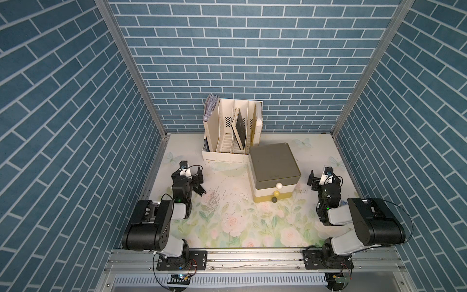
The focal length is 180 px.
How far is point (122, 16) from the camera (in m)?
0.75
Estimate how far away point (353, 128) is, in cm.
107.9
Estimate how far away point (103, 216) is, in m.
0.73
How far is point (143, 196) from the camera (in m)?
1.00
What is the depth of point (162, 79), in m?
0.97
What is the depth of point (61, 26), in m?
0.55
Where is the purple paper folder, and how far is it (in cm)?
(212, 100), 97.5 cm
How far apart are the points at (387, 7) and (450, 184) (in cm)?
72.3
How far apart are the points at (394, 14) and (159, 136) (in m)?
1.39
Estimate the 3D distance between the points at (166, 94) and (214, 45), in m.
0.40
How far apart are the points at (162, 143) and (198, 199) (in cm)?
54.1
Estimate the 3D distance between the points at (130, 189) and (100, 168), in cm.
24.0
